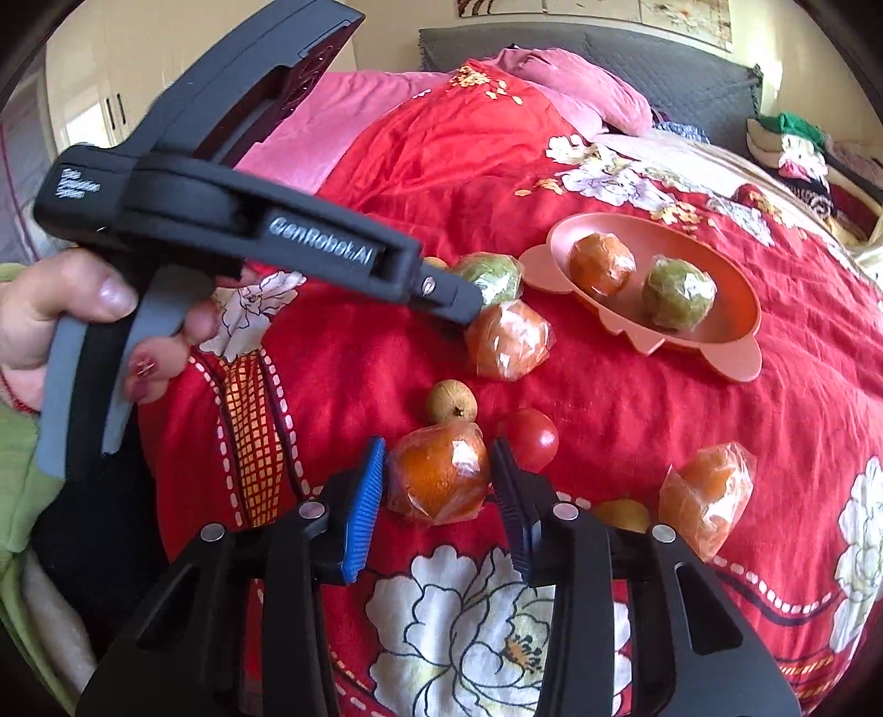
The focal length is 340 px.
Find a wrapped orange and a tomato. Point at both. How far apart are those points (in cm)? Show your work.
Wrapped orange: at (439, 480), depth ≈ 10.1 cm
Tomato: at (530, 433), depth ≈ 12.5 cm
Difference across the image ≈ 3.6 cm
Depth difference = 12.5 - 10.1 = 2.4 cm
Straight-line distance = sqrt(difference across the image^2 + depth difference^2) = sqrt(3.6^2 + 2.4^2) = 4.3 cm
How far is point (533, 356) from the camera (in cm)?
14.8
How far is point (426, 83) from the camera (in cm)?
37.6
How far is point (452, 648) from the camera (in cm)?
8.3
